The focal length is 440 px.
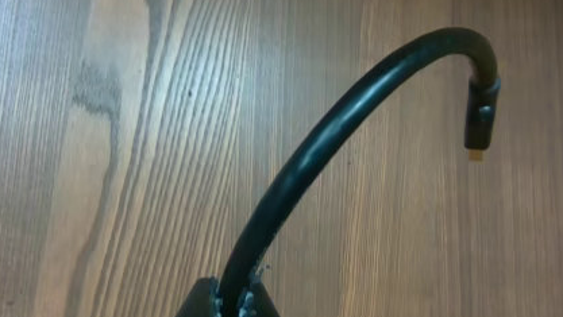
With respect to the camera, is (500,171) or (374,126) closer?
(374,126)

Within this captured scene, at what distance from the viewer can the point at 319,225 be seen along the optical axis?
1.412ft

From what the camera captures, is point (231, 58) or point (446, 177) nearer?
point (231, 58)

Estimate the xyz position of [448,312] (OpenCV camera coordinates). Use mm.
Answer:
(167, 156, 466)

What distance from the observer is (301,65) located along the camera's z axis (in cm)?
44.6

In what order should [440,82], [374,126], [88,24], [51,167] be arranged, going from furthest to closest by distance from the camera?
[440,82]
[374,126]
[88,24]
[51,167]

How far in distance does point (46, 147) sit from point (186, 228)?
14.1 cm

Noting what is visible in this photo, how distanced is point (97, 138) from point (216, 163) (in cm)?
10.9

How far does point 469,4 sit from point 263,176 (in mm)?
322

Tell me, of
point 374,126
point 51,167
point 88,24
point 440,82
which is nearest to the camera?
point 51,167

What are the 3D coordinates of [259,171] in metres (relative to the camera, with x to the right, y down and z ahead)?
(-0.022, 0.013, 0.417)

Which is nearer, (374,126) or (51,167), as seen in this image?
(51,167)

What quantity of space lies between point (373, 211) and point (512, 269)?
0.175 metres

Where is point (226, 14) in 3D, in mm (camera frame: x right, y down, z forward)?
(-55, -142, 426)

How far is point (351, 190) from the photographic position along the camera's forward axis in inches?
17.57

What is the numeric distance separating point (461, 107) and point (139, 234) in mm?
366

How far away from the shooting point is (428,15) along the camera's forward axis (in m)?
0.506

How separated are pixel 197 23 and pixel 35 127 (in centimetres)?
17.7

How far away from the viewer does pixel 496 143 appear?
0.513m

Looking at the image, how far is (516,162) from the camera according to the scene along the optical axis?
20.43 inches

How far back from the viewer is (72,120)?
14.39 inches

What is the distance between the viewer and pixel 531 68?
0.545 metres

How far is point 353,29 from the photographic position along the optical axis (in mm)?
471
